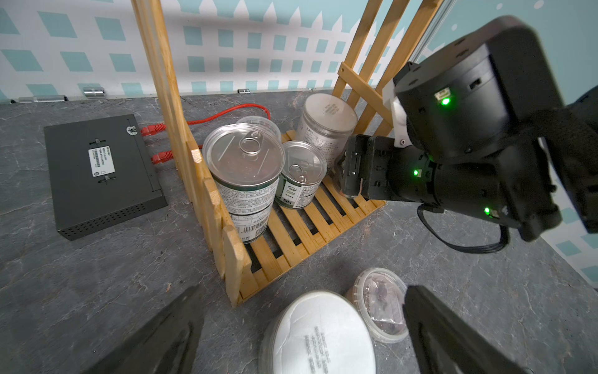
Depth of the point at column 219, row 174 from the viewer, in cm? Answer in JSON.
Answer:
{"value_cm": 17.5}
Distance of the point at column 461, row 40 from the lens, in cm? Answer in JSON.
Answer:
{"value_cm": 13.0}
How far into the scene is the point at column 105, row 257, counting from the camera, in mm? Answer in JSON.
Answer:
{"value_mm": 235}
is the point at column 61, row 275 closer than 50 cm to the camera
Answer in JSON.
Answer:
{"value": true}
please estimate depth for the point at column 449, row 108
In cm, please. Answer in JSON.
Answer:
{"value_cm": 11.6}
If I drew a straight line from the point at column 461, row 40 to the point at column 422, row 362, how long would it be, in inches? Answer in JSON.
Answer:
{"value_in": 6.5}
